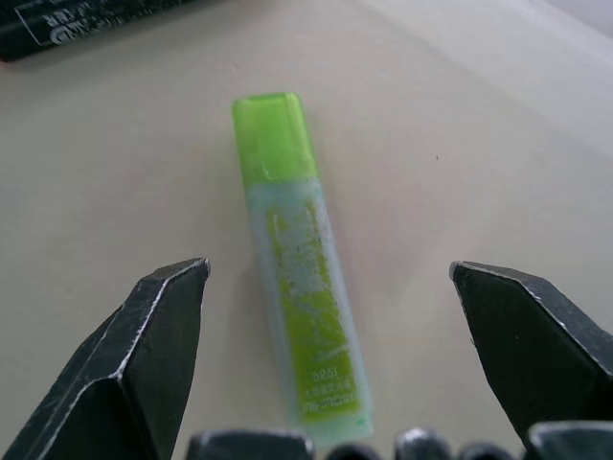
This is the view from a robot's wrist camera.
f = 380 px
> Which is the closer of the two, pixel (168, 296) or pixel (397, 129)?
Between pixel (168, 296) and pixel (397, 129), the one closer to the camera is pixel (168, 296).
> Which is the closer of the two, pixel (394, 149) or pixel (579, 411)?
Between pixel (394, 149) and pixel (579, 411), the one closer to the camera is pixel (579, 411).
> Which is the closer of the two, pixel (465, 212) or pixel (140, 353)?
Between pixel (465, 212) and pixel (140, 353), the one closer to the camera is pixel (140, 353).
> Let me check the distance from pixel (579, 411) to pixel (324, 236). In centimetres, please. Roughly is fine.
Measured point to point, pixel (579, 411) and pixel (324, 236) are 8 cm apart.
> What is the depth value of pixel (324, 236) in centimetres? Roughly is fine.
Looking through the camera, pixel (324, 236) is about 12 cm away.
